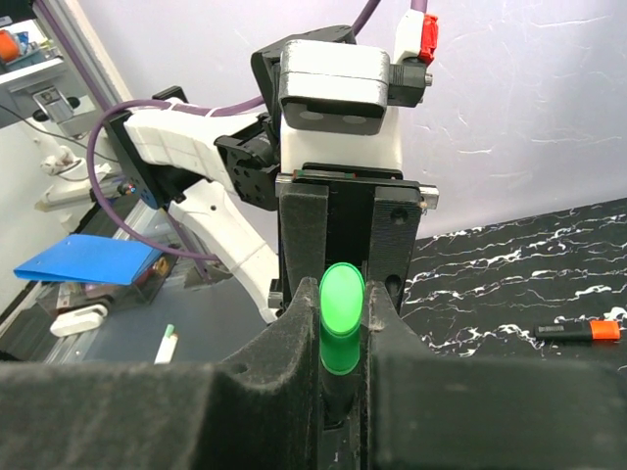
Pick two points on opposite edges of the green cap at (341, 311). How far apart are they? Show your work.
True size ≈ 3.5 cm
Edge pixels: (341, 262), (341, 374)
Size in the image = 374 − 262 = 112 px
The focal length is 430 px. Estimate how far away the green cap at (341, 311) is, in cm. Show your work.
Depth = focal length × true size / size in the image = 430 × 3.5 / 112 = 13.4 cm
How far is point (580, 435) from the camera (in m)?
0.031
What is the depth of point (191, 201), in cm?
50.2
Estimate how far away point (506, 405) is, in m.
0.032
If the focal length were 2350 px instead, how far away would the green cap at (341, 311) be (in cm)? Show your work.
Depth = focal length × true size / size in the image = 2350 × 3.5 / 112 = 73.4 cm
